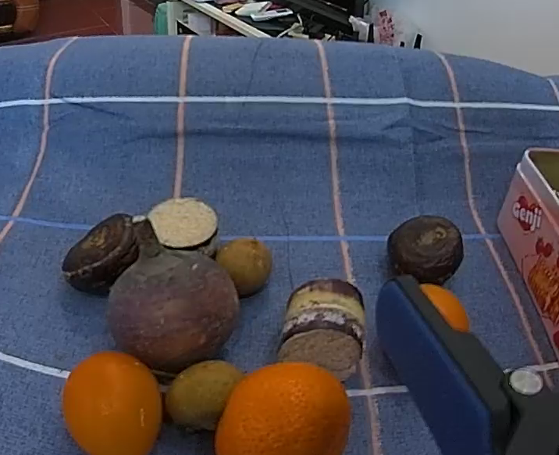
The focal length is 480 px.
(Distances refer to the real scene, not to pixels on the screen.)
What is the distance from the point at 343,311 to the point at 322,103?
0.15 m

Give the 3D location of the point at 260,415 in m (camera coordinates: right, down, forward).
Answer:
(-0.003, 0.054, 0.130)

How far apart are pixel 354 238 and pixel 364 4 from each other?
1408 millimetres

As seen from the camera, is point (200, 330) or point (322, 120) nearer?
point (200, 330)

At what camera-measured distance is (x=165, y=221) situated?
8.27 inches

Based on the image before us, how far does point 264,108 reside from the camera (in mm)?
279

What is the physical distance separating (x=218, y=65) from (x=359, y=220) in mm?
129

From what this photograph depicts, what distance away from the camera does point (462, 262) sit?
0.25 metres

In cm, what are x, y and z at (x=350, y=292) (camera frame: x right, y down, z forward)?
(2.8, 2.6, 18.8)

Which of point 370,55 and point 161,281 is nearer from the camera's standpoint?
point 161,281

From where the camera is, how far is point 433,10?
1.33 meters

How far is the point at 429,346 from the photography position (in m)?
0.09

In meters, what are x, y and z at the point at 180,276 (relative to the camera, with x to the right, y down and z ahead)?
(-0.034, 0.018, 0.167)

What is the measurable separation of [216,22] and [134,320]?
184.7 cm

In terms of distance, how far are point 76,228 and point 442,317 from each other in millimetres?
199

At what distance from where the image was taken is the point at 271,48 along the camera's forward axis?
0.30 metres

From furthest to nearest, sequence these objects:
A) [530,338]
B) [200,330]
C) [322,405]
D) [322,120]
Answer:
[322,120], [530,338], [200,330], [322,405]

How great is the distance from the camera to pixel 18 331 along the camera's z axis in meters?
0.18

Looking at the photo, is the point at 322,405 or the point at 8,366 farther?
the point at 8,366

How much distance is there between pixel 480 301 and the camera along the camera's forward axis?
22.5cm

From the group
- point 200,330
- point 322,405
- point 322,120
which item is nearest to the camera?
point 322,405

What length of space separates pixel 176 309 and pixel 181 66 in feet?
0.59

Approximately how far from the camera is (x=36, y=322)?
18.7 cm
